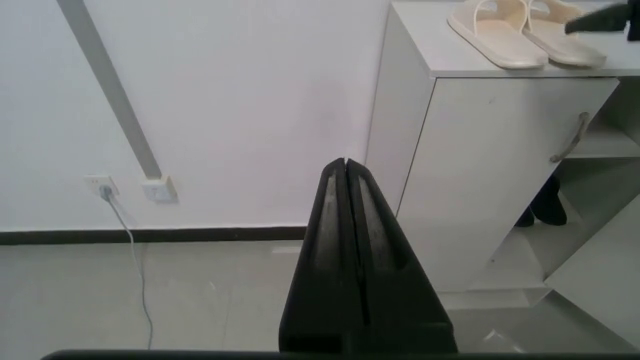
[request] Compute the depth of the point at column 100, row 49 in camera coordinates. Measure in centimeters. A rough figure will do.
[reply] Maybe 56 centimeters.
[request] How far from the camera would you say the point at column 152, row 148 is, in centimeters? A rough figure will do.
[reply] It's roughly 71 centimeters from the lens.
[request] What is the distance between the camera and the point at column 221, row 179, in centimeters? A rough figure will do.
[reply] It's roughly 78 centimeters from the lens.
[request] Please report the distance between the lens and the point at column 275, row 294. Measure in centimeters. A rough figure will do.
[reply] Its depth is about 86 centimeters.
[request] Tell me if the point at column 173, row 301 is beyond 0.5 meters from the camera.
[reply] yes
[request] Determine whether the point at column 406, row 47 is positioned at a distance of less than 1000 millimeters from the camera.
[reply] yes
